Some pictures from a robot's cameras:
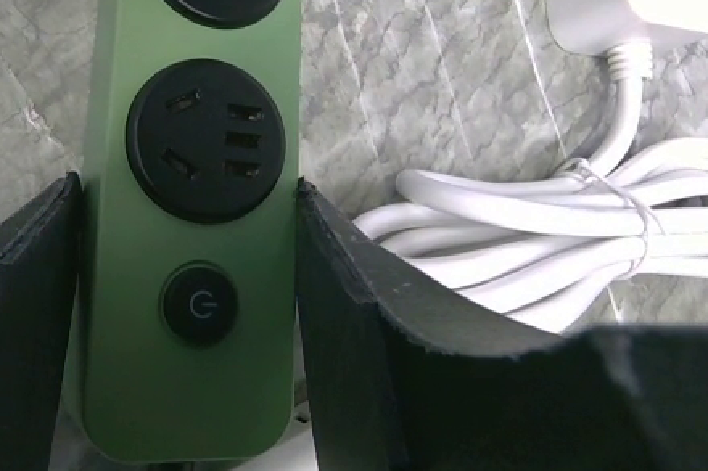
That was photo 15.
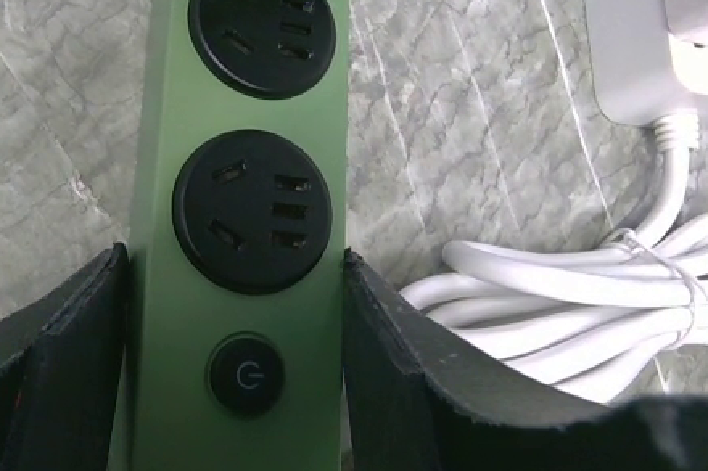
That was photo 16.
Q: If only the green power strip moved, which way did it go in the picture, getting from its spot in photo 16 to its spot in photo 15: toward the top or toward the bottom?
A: toward the top
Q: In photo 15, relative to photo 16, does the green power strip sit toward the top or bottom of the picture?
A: top
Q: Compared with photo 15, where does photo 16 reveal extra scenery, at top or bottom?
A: top
